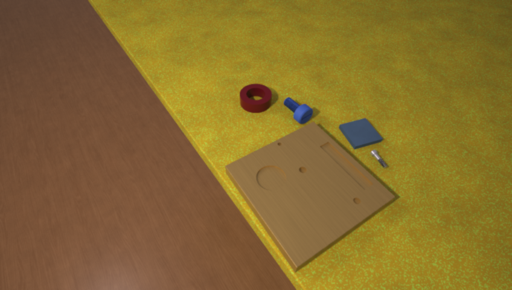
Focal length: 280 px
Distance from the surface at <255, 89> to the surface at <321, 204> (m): 0.24
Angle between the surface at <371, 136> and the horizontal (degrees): 0
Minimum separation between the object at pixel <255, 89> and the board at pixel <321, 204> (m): 0.08
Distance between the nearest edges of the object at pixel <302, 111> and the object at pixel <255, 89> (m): 0.02
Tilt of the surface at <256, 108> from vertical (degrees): 0
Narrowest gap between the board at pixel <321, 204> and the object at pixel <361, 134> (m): 0.03
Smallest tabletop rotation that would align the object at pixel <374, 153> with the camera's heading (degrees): 22
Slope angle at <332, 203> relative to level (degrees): 0
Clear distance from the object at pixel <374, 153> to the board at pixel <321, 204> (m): 0.03
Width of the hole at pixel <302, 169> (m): 0.01
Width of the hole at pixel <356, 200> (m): 0.01
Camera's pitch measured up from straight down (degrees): 40
